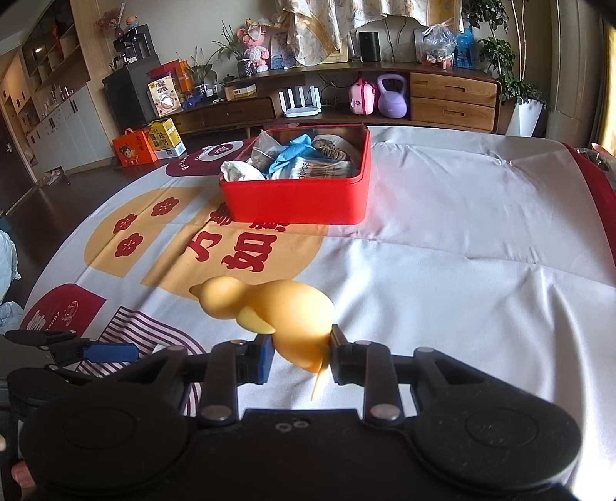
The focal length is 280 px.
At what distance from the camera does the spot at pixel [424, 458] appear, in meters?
Maybe 0.041 m.
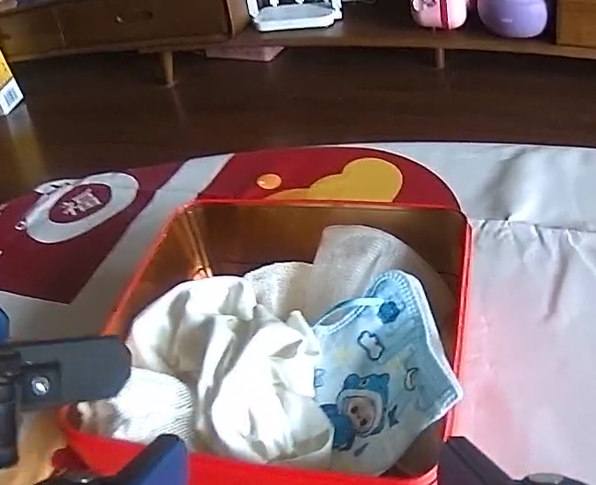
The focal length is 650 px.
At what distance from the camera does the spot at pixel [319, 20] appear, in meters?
Maybe 1.713 m.
